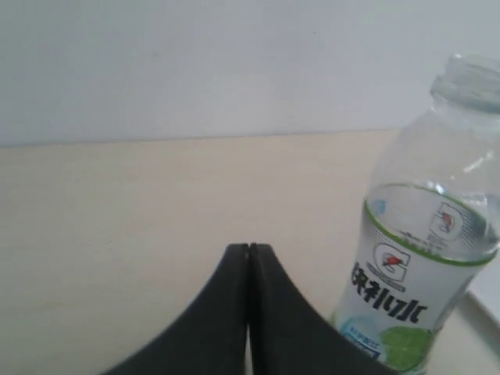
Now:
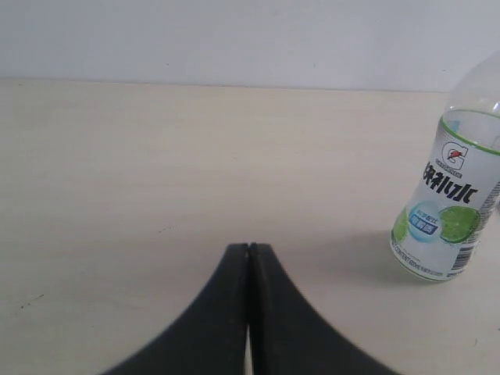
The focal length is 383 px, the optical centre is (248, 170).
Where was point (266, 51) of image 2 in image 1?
[152, 102]
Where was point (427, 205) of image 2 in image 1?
[363, 322]
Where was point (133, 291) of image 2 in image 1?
out of view
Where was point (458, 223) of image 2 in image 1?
[406, 348]
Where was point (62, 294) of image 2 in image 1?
out of view
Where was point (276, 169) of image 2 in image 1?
[167, 261]
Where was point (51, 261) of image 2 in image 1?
out of view
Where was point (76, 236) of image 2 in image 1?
out of view
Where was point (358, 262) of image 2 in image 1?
out of view
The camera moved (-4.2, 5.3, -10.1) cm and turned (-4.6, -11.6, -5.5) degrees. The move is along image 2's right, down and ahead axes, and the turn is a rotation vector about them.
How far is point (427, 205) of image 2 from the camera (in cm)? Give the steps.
Same point in image 1: (363, 322)
Lens distortion: small
Corrected for the turn = (363, 322) rotated by (4.6, 11.6, 5.5) degrees = (434, 313)
Parallax in y = 313 - 205 = 108 px
Pixels from centre = 313 - 170 = 143 px
Depth = (focal length * move down - pixels from centre * move ahead) / parallax = (383 * 5.3 - 143 * (-10.1)) / 108 = (2029.9 - (-1444.3)) / 108 = 3474.2 / 108 = 32.2 cm
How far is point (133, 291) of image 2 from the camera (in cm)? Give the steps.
Same point in image 1: out of view, so can't triangulate
Depth by eye ~ 30.9 cm
